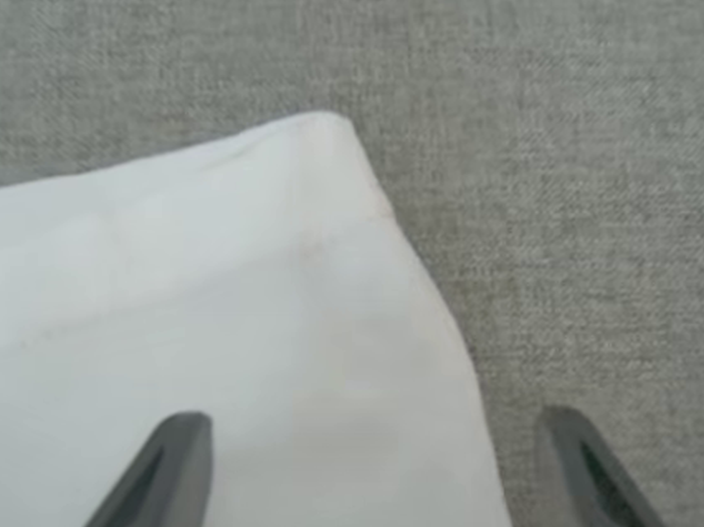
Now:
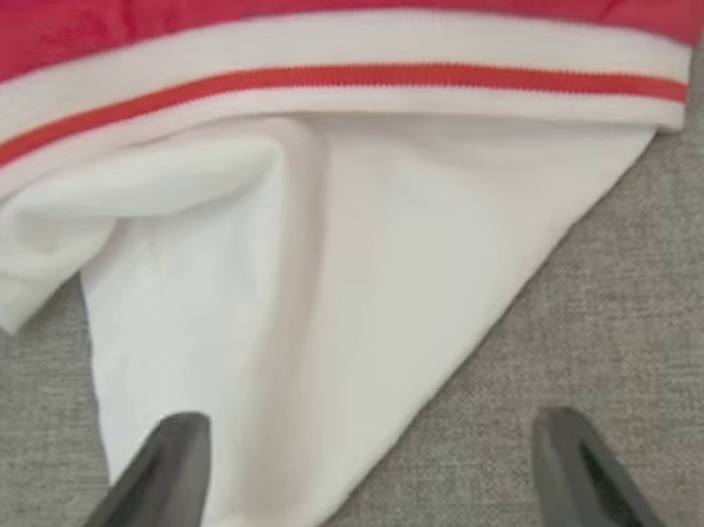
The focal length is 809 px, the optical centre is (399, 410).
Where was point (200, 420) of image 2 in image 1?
on the gripper
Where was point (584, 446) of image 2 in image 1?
on the gripper
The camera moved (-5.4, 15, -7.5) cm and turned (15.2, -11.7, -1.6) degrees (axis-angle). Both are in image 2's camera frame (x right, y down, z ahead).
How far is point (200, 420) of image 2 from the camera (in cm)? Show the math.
Same point in image 1: it moves with the camera, so can't triangulate
Estimated depth ≈ 10.7 cm
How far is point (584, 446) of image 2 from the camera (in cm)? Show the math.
Same point in image 1: it moves with the camera, so can't triangulate
Estimated depth ≈ 10.4 cm
